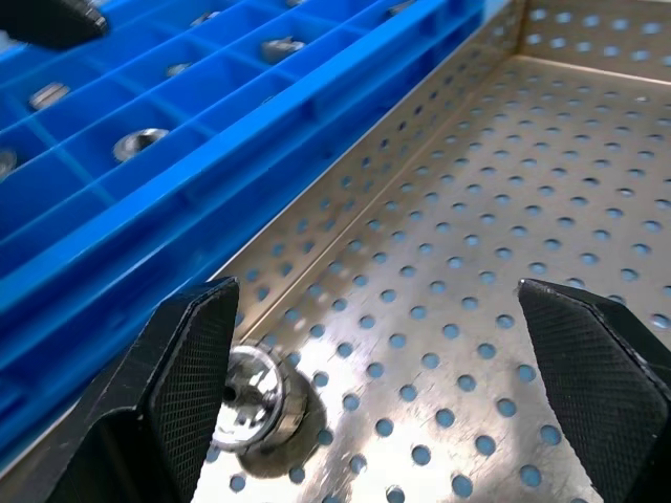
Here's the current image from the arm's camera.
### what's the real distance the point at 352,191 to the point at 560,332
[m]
The distance is about 0.124m.

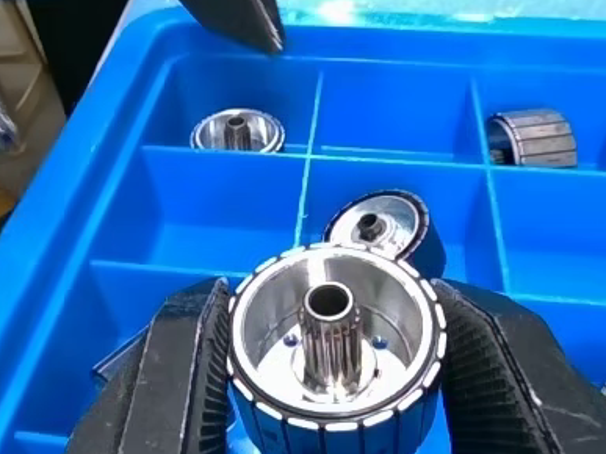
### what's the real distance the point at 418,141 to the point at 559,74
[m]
The distance is about 0.048m.

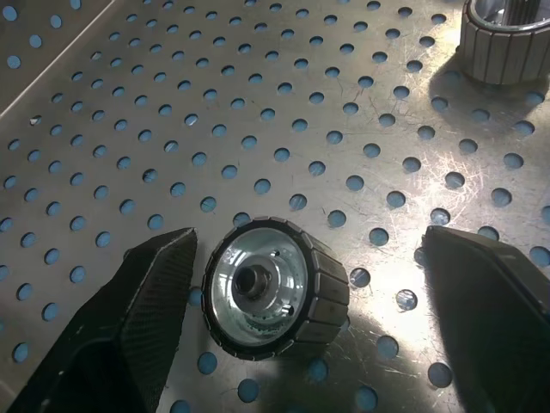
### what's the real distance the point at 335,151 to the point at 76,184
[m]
The distance is about 0.115m.

